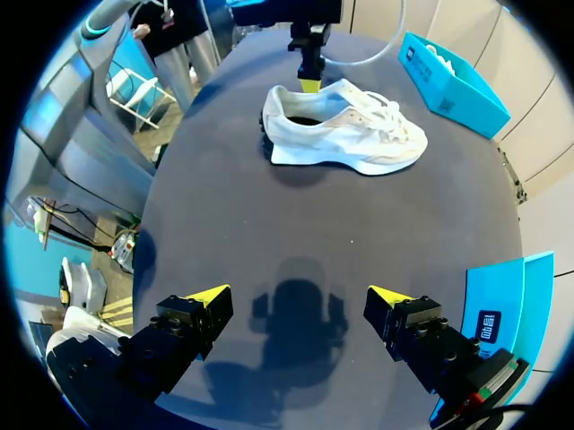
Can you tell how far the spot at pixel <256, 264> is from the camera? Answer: The camera is 26.3 cm from the spot at pixel <256, 264>.
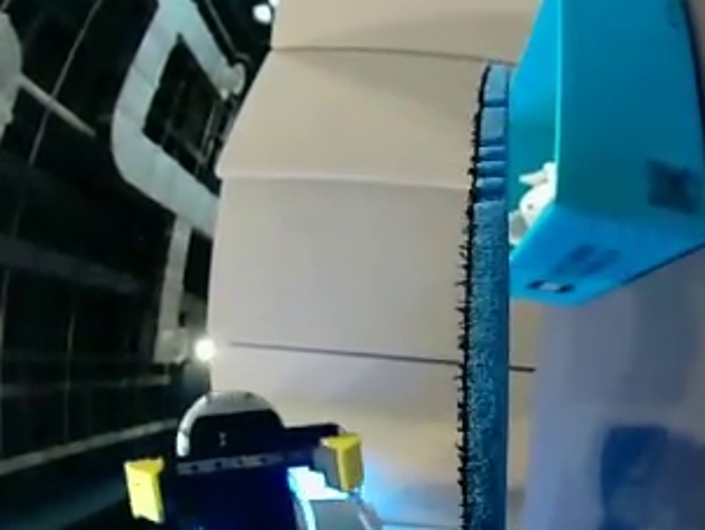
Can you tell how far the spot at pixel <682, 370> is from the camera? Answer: The camera is 34.2 cm from the spot at pixel <682, 370>.
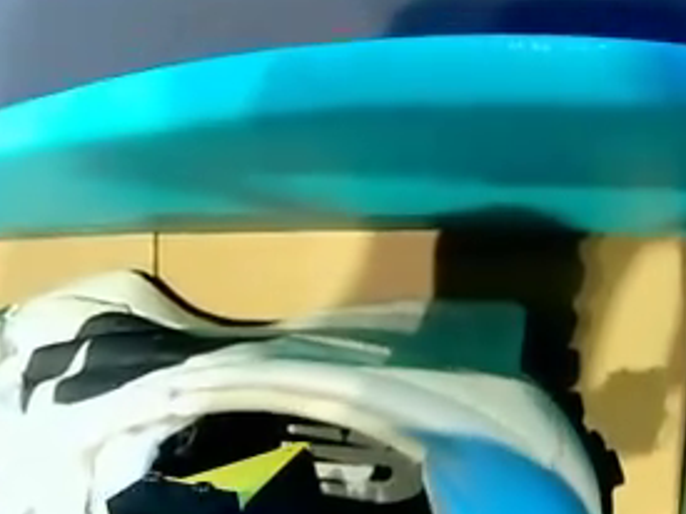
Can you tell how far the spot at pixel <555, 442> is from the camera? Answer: The camera is 9.8 cm from the spot at pixel <555, 442>.
